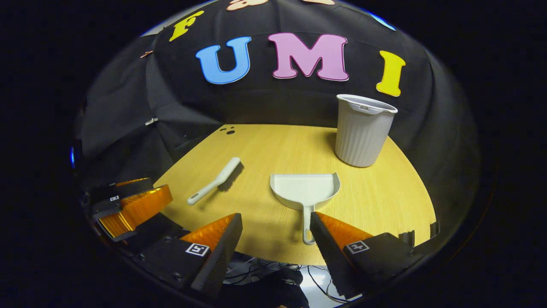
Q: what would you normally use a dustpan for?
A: collecting swept-up dirt
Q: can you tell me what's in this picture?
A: a wooden table with a small brush, a dustpan and a bin on it, in front of black cloth with colourful letters, with gripper jaws at the near edge.
Q: What's the range from the camera to the wooden desktop seen at (x=384, y=201)?
A: Approximately 11.0 inches.
Q: In this photo, does the spot at pixel (x=314, y=136) lie less than 10 inches from the point the shot was taken from?
A: No.
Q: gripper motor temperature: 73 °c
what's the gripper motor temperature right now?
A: 73 °c
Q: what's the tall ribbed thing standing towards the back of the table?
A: it's a light grey plastic bin.
